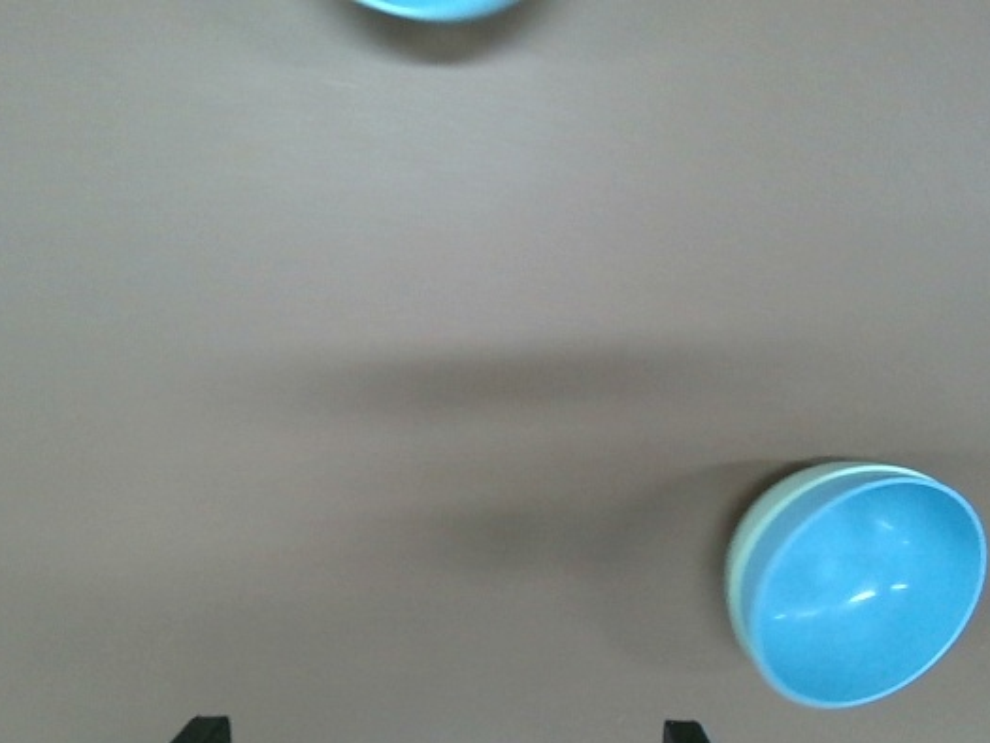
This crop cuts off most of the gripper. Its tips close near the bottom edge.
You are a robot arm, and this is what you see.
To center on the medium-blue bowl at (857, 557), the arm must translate right.
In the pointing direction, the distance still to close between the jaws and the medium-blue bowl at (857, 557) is 10.3 in.
